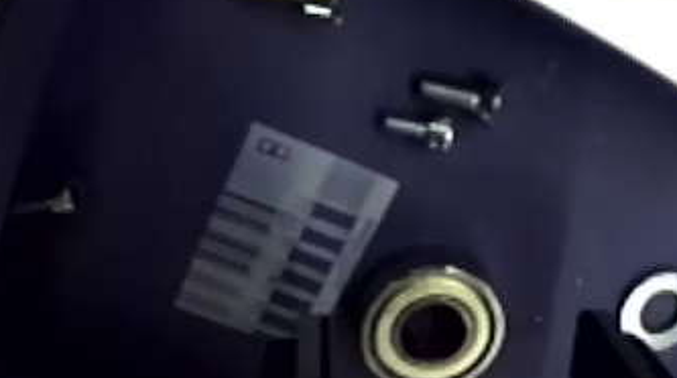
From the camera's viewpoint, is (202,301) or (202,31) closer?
(202,31)

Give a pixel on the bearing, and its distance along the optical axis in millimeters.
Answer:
[434, 334], 183 millimeters

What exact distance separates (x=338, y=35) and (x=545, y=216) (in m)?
0.065

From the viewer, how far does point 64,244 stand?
177 mm

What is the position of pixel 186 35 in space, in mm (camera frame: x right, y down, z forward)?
(-32, -33, 163)

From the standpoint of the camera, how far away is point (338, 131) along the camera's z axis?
0.172 meters

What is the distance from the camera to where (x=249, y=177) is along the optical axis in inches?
6.88

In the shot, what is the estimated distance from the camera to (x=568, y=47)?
16.8 centimetres

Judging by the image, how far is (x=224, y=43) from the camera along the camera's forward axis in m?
0.164

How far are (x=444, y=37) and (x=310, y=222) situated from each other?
0.052 meters

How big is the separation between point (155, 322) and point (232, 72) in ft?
0.213

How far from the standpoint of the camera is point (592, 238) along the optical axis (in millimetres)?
186

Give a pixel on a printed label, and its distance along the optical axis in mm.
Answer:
(283,238), 180 mm

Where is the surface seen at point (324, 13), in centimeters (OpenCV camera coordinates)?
(-0.3, -3.6, 15.6)

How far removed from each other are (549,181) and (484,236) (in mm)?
20

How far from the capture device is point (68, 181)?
171 mm

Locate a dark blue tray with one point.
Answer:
(135, 118)

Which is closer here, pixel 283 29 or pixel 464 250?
pixel 283 29

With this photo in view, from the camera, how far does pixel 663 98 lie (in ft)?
0.571
